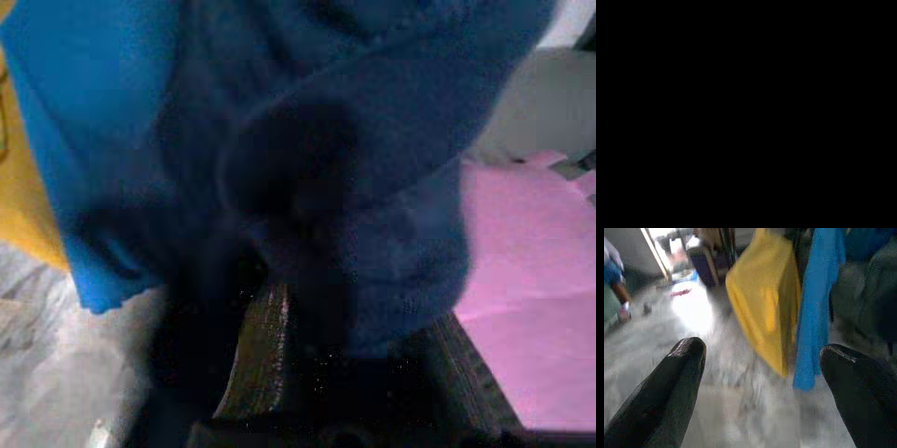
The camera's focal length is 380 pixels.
> Where along the depth axis is the spot at pixel 544,277, counting from the camera?
1) 28.7 inches
2) 17.6 inches
3) 10.8 inches
2
> distance camera the spot at pixel 563,371
1) 30.0 inches
2) 14.8 inches
2
> Between the spot at pixel 63,294 and the spot at pixel 427,251, which is nearer the lens?
1) the spot at pixel 63,294
2) the spot at pixel 427,251
2
> Depth to the spot at pixel 69,359, please.
1) 31.4 inches
2) 16.3 inches
1
